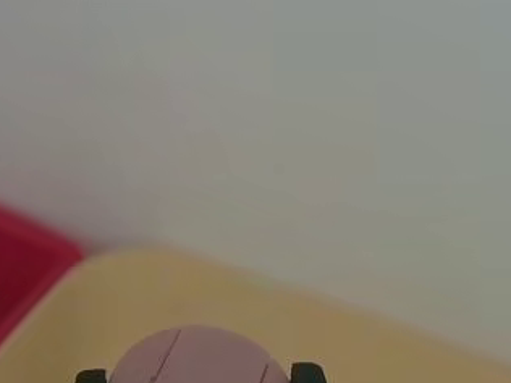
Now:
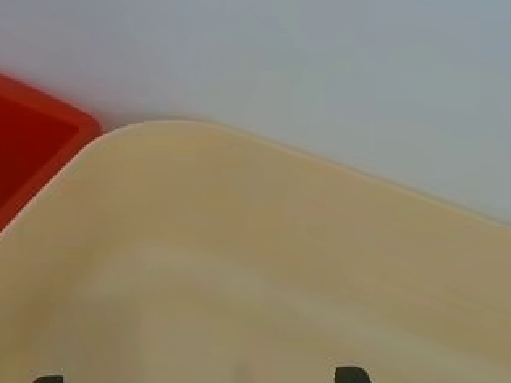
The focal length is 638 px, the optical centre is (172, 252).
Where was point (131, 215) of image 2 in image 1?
[109, 326]
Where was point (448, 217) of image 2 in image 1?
[376, 330]
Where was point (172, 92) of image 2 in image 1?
[143, 224]
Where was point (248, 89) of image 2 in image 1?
[206, 223]
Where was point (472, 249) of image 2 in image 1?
[398, 357]
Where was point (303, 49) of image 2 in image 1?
[248, 194]
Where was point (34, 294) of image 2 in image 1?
out of view
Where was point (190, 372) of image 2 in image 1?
out of view
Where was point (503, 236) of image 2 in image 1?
[422, 347]
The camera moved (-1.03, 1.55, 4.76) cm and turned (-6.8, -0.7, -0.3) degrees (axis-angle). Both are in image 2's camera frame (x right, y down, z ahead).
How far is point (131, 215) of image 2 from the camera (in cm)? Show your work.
In image 1: (109, 326)
Lens distortion: small
Corrected for the turn = (109, 326) rotated by (6.8, 0.7, 0.3) degrees = (117, 250)
Parallax in y = 250 − 215 = 35 px
Pixels from centre = 250 − 252 = -2 px
Depth = (focal length × move down − pixels from centre × move ahead) ÷ parallax = (638 × 1.55 − (-2) × 4.76) ÷ 35 = (988.9 − (-9.52)) ÷ 35 = 998.42 ÷ 35 = 28.5 cm
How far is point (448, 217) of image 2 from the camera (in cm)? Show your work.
In image 1: (376, 330)
Lens distortion: small
Corrected for the turn = (376, 330) rotated by (6.8, 0.7, 0.3) degrees = (383, 255)
Parallax in x = 383 − 448 = -65 px
Pixels from centre = 383 − 172 = 211 px
Depth = (focal length × move right − pixels from centre × move ahead) ÷ parallax = (638 × (-1.03) − 211 × 4.76) ÷ (-65) = (-657.14 − 1004.36) ÷ (-65) = -1661.5 ÷ (-65) = 25.6 cm
